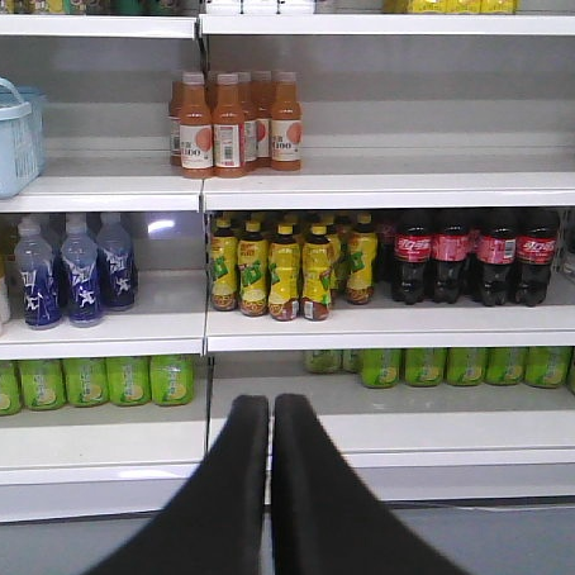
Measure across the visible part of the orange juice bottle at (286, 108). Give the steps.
Real span ≈ 19.5 cm
Opposite edges: (286, 72), (286, 170)
Span in the image = 170 - 72 = 98 px
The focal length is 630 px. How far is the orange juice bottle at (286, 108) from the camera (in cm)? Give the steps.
Depth = focal length · real span / span in the image = 630 · 19.5 / 98 = 125.4 cm
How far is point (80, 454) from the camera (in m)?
1.33
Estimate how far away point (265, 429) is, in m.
0.10
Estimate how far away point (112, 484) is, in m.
1.32
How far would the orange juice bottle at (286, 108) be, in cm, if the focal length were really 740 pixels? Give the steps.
Depth = focal length · real span / span in the image = 740 · 19.5 / 98 = 147.2 cm
